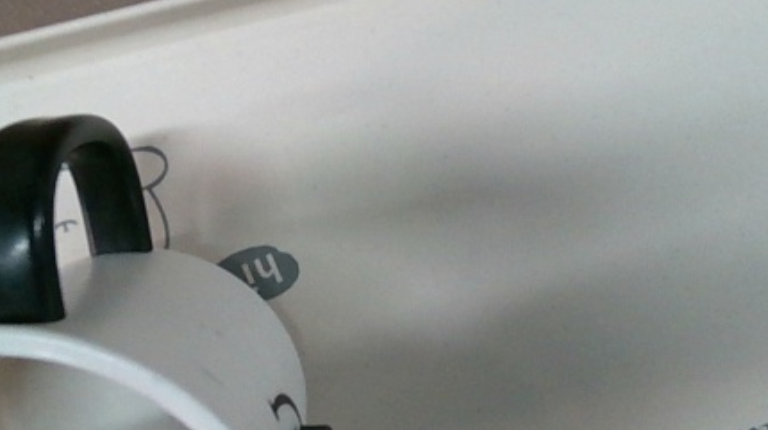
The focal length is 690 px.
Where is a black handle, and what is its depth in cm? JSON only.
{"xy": [9, 270], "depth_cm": 10.8}
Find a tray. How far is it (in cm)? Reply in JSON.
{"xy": [550, 172], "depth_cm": 20.1}
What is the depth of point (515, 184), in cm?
20.1
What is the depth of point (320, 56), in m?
0.192
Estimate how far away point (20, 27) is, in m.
0.189
